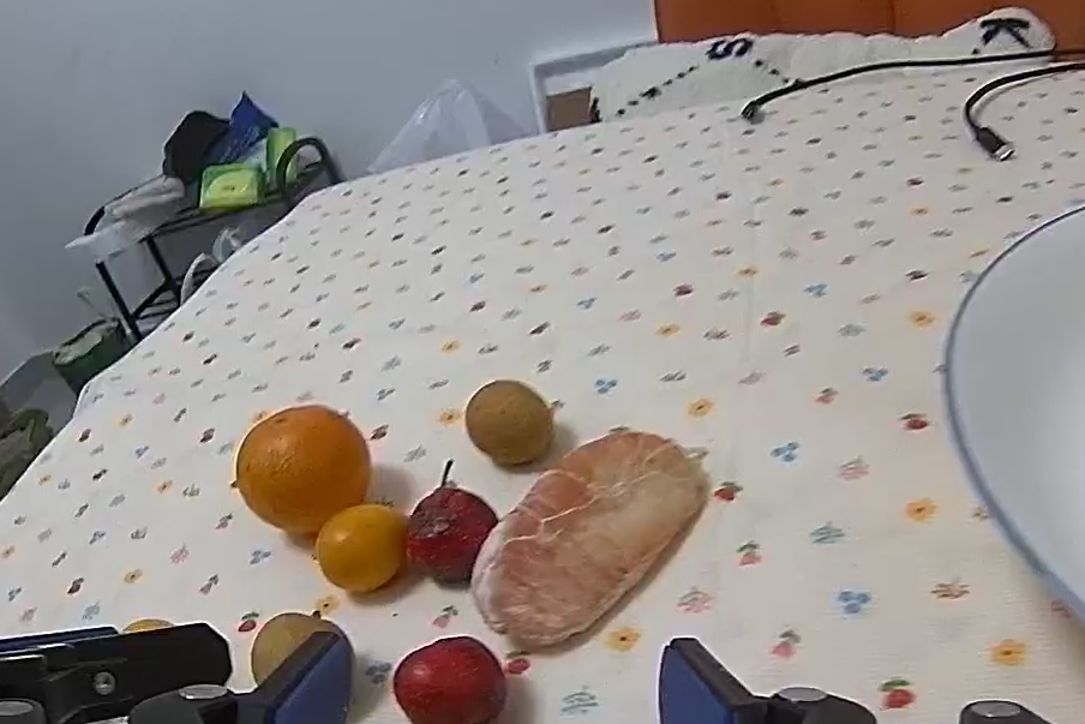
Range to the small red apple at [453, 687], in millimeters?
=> 186 millimeters.
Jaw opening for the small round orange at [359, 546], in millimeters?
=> 25 millimeters.
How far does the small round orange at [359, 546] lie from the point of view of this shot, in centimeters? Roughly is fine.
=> 24 centimeters.
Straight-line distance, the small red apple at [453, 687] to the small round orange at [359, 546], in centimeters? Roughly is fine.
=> 7 centimeters.
